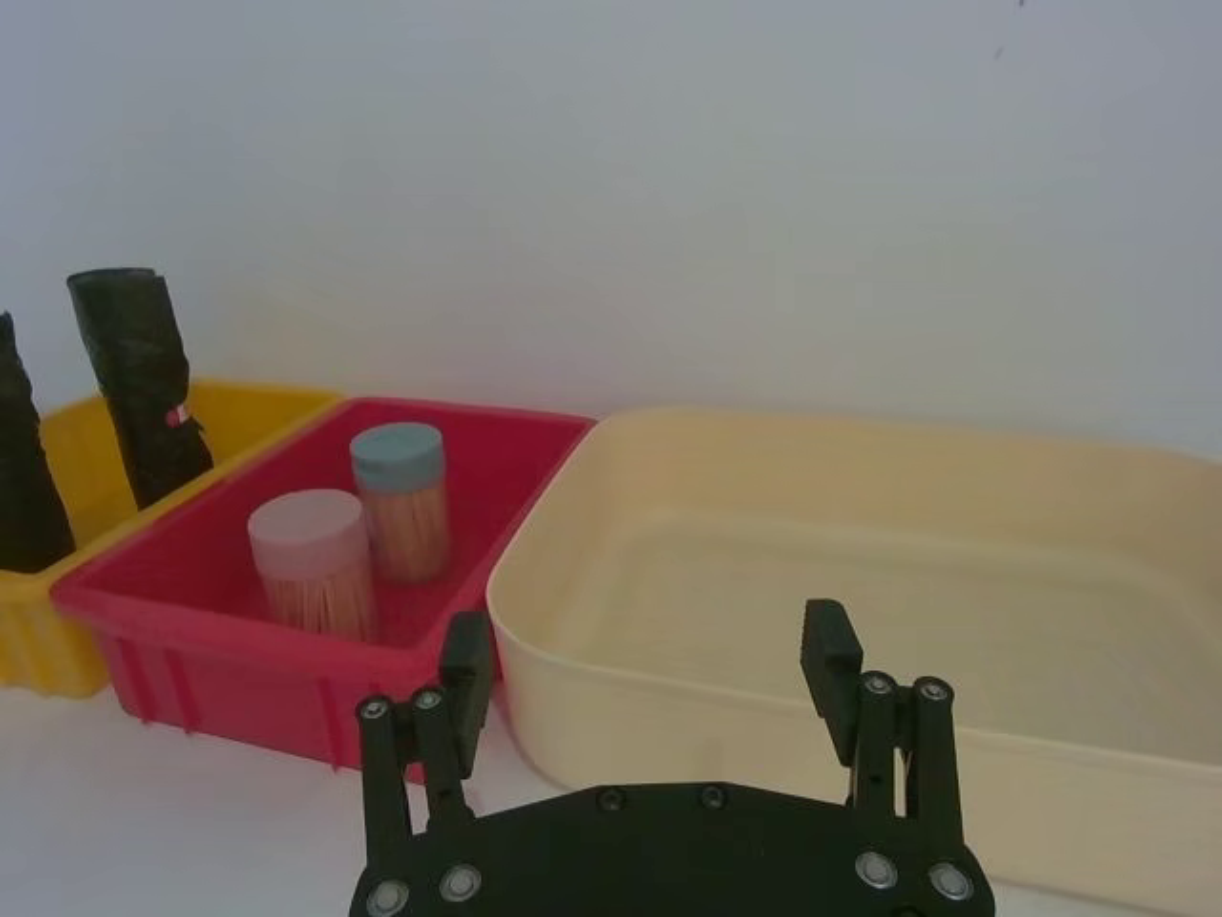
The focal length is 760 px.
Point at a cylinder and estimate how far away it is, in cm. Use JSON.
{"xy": [396, 457], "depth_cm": 39.8}
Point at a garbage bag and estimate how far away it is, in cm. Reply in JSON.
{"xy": [125, 314], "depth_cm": 42.1}
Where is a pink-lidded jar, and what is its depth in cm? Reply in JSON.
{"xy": [308, 533], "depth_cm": 32.9}
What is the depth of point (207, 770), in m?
0.316
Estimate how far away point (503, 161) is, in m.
0.501
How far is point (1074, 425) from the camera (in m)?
0.484
